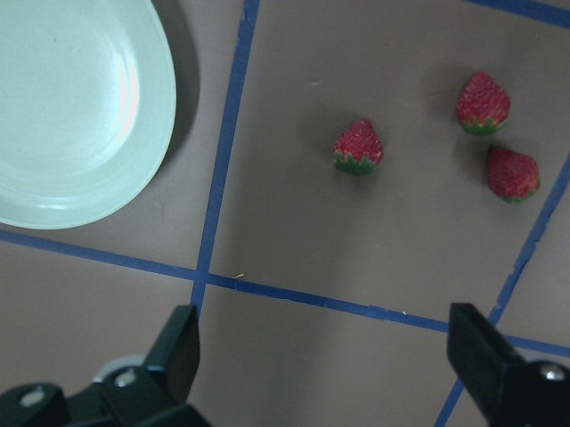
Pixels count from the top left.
How much more forward travel do the fingers need to be level with the plate seen at (87, 84), in millimetres? Roughly is fine. Digits only.
Answer: 131
How much more forward travel do the fingers need to be level with the strawberry seen at (484, 104), in millimetres? Roughly is fine. Digits only.
Answer: 112
Which way is the strawberry seen at (484, 104) from the fingertips, left or right, and how far, in millimetres? Roughly is fine.
Answer: right: 101
The plate seen at (87, 84) - up or down from the gripper axis in the wrist image?
Answer: up
In which lateral direction, left or right, does the plate seen at (87, 84) sit relative to the gripper?
Answer: left
